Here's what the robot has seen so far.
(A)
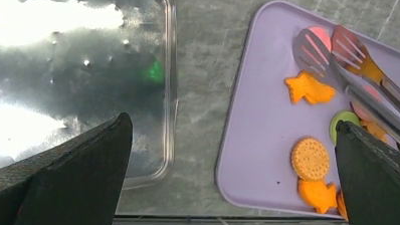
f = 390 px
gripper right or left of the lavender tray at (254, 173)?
left

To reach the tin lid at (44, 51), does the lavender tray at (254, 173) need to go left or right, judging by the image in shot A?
left

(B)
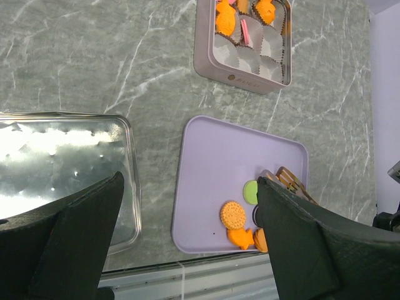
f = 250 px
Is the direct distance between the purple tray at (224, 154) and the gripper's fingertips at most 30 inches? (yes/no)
yes

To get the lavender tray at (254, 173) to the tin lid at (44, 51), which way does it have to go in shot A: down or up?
up

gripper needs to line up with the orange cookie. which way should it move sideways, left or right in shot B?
right

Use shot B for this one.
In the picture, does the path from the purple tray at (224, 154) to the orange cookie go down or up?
down

